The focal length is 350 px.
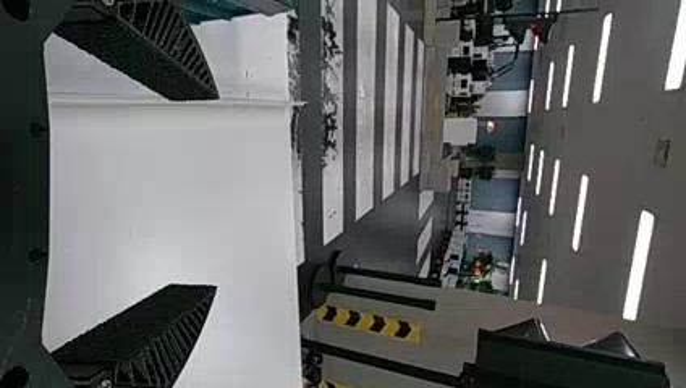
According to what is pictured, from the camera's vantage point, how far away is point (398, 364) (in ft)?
5.590

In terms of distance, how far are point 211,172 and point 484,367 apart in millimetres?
1625

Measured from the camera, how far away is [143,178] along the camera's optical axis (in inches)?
16.91

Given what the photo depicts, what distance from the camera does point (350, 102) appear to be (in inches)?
120.66

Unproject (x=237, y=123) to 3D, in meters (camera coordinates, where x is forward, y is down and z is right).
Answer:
(0.580, -0.114, -0.176)

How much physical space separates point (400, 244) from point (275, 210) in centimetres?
499.9

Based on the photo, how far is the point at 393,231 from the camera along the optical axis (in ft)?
16.605

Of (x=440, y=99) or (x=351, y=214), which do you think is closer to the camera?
(x=351, y=214)

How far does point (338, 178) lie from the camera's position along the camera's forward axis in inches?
116.84

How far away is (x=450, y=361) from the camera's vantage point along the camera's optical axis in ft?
8.041

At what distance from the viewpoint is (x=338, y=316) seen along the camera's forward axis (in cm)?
267.8

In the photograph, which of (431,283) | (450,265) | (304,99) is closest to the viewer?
(304,99)

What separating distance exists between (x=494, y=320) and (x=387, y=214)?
84.03 inches

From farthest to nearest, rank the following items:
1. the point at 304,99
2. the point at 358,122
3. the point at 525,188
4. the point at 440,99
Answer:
the point at 525,188 → the point at 440,99 → the point at 358,122 → the point at 304,99

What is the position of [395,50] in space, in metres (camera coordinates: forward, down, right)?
(4.318, -1.750, 0.647)

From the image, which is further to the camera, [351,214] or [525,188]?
[525,188]

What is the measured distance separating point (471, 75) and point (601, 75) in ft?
12.254

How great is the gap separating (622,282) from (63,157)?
5032 mm

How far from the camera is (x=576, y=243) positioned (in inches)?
224.10

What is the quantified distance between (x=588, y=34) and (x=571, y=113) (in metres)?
1.427

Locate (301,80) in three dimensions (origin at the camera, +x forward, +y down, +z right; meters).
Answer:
(2.263, -0.727, -0.267)

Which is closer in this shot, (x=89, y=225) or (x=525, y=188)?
(x=89, y=225)

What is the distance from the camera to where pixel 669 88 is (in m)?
3.210
